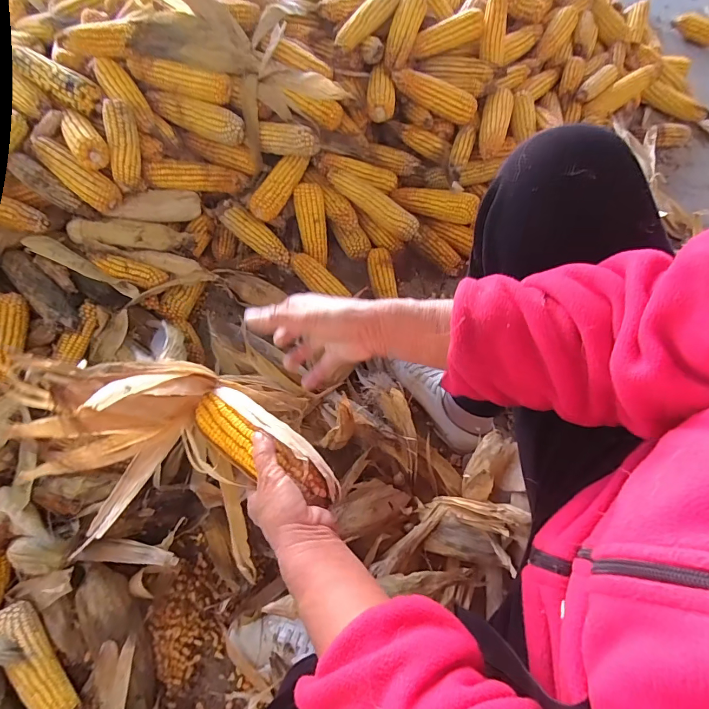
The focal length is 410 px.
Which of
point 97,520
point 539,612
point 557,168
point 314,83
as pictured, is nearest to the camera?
point 539,612

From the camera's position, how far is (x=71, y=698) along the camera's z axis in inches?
19.60

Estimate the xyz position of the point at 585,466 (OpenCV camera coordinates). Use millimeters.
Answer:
(208, 101, 366)

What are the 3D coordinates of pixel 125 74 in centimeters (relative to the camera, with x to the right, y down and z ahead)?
(-38.2, -46.6, 67.7)

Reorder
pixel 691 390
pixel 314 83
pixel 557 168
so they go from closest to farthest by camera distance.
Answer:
1. pixel 691 390
2. pixel 557 168
3. pixel 314 83

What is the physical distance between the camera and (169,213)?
0.75m

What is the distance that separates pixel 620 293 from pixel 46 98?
35.69 inches

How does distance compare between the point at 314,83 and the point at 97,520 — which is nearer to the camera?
the point at 97,520

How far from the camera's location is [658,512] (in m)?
0.19

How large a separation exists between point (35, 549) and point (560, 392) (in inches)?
25.88

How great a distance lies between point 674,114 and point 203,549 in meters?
1.45

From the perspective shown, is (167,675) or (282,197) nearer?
(167,675)

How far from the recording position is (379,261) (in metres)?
0.78

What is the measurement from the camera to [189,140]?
74.6 cm

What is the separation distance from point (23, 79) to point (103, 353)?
0.50m

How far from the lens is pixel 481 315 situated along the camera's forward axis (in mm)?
318

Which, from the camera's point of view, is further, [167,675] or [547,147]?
[167,675]

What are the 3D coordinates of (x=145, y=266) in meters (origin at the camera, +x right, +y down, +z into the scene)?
(-0.356, -0.151, 0.693)

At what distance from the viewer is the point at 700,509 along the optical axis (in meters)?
0.18

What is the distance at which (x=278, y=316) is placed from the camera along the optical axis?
1.212 feet

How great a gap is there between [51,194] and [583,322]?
0.81m

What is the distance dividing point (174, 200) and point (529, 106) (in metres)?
0.76

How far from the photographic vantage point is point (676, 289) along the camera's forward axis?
0.24 meters
